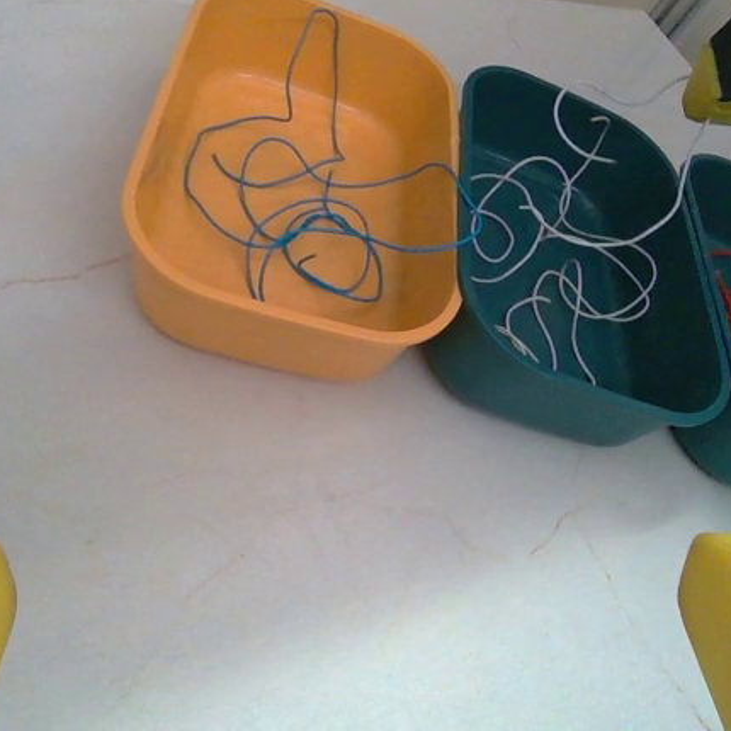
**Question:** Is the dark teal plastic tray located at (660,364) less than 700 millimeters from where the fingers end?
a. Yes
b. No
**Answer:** a. Yes

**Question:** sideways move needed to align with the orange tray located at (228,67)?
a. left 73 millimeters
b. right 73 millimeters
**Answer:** a. left 73 millimeters

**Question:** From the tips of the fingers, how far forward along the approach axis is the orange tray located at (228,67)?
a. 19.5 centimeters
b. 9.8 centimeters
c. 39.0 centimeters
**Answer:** c. 39.0 centimeters

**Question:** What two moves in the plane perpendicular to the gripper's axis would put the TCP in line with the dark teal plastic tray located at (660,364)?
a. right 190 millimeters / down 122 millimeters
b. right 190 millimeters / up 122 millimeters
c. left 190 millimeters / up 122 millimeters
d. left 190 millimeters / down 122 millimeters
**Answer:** a. right 190 millimeters / down 122 millimeters

